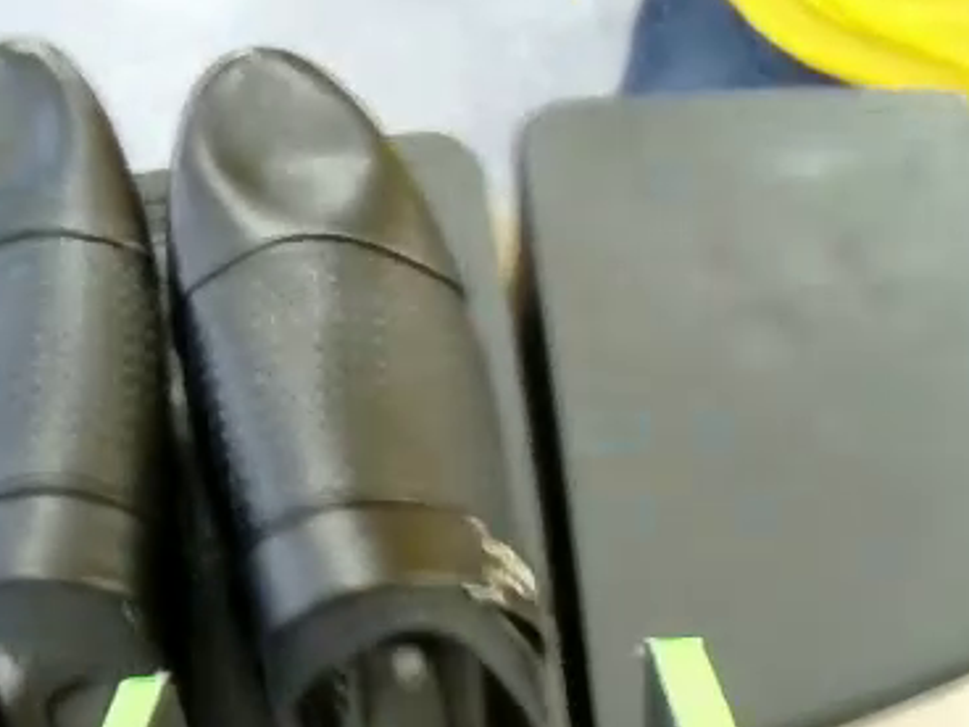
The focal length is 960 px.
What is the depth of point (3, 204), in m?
0.245
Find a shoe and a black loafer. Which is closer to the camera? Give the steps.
Shoe: pixel (325, 333), depth: about 24.0 cm
Black loafer: pixel (19, 451), depth: about 21.3 cm
Comparison: 21.3 < 24.0
Closer to the camera: black loafer
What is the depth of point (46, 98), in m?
0.253
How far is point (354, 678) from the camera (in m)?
0.232
